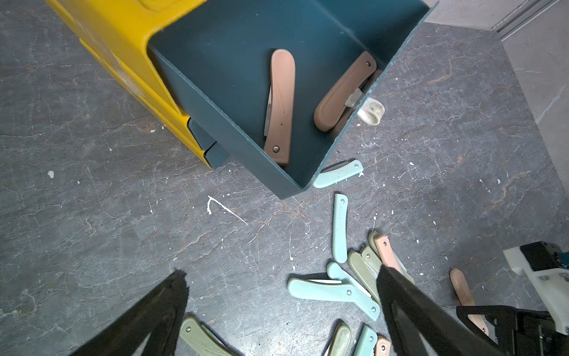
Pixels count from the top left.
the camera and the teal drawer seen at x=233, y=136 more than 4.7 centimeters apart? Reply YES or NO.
YES
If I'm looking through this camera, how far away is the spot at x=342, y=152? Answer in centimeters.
35.2
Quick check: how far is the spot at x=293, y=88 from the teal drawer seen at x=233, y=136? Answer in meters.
0.087
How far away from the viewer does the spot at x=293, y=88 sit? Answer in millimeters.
175
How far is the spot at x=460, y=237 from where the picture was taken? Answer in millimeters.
356
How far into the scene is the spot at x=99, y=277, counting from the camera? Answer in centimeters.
24.5
